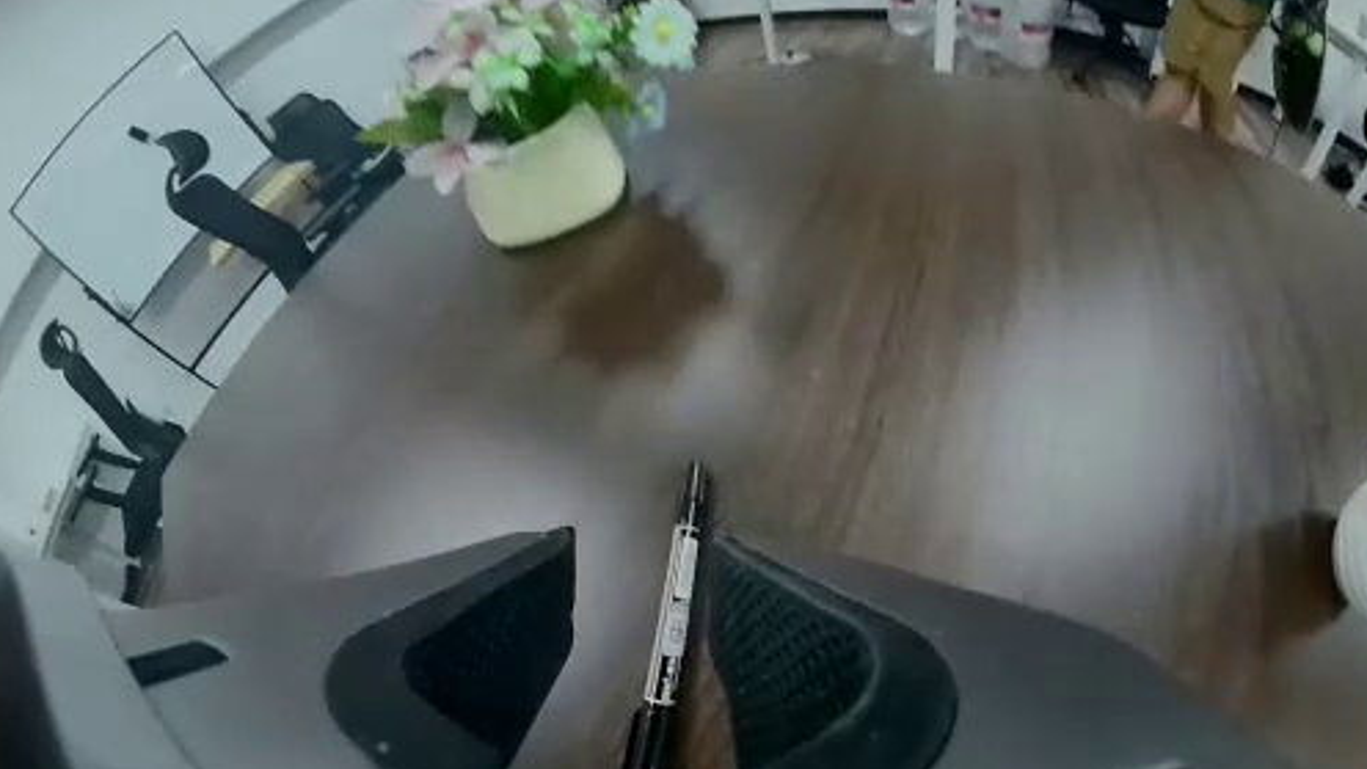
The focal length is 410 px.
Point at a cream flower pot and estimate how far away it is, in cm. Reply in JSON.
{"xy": [558, 180], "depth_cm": 28.2}
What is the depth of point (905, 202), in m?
0.226
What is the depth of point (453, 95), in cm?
23.4
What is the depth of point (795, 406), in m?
0.178
